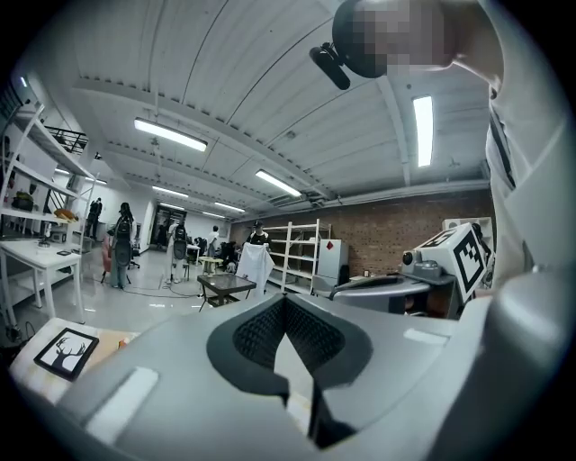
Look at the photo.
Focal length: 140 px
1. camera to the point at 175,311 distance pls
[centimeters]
156 centimeters
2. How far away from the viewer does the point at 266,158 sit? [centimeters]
226 centimeters
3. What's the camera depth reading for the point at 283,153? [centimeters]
235 centimeters
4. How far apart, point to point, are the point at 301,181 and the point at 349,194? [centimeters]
151 centimeters
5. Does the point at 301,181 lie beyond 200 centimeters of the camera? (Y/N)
Y
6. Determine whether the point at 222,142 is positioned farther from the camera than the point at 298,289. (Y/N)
N
